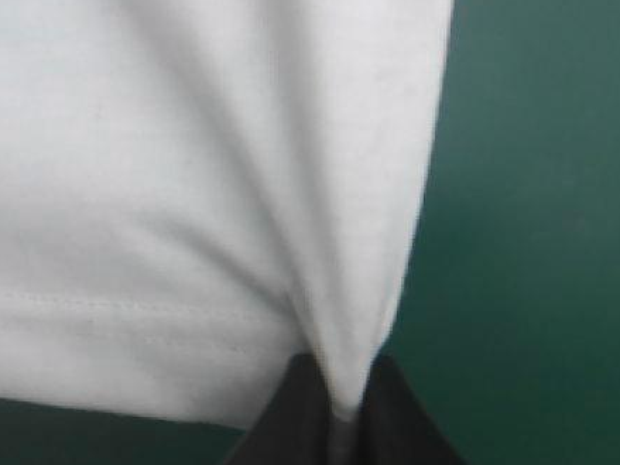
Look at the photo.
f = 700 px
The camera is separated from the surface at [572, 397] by 0.190 meters.
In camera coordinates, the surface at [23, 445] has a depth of 0.188 meters.
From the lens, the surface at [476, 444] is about 0.194 meters away.
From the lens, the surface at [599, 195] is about 0.178 meters away.
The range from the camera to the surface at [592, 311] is 0.184 meters.
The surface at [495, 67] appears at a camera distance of 0.171 meters.
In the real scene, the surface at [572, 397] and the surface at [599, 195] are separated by 0.056 meters, point to point.
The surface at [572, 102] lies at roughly 0.174 meters from the camera.
